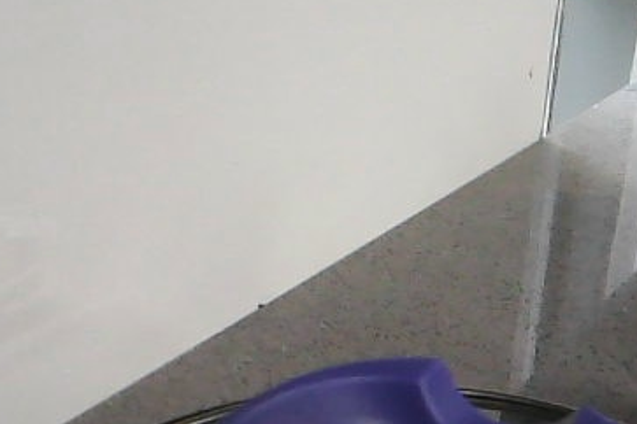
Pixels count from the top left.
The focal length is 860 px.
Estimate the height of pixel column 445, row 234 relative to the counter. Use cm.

0.0

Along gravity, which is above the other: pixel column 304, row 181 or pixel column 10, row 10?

pixel column 10, row 10

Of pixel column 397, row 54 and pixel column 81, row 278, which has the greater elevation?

pixel column 397, row 54

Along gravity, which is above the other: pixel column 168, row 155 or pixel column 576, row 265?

pixel column 168, row 155

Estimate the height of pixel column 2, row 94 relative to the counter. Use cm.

15.9

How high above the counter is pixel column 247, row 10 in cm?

16.7

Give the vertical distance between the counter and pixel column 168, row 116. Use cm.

12.9

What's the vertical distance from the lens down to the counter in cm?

27.9

